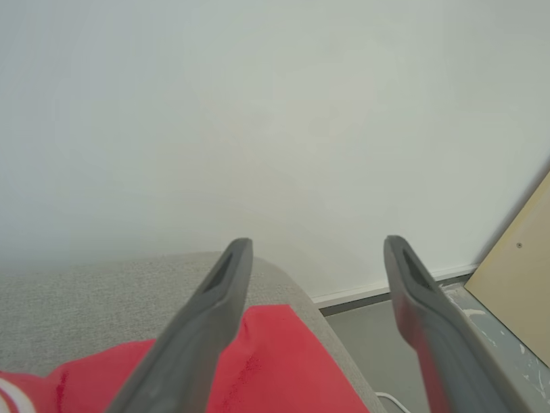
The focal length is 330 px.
Q1. Give the pixel coordinates of a white wall. Don't guess: give 'can't see it' if it isn't shown.
A1. column 234, row 105

Q2. What's the distance from my viewpoint to the point at column 224, row 173?
A2. Its depth is about 16.8 in.

Q3. Point to the garment, then give the depth in inches. Don't guess: give 'can't see it' if it isn't shown.
A3. column 276, row 390, 8.4 in

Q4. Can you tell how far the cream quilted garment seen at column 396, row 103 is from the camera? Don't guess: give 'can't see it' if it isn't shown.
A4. can't see it

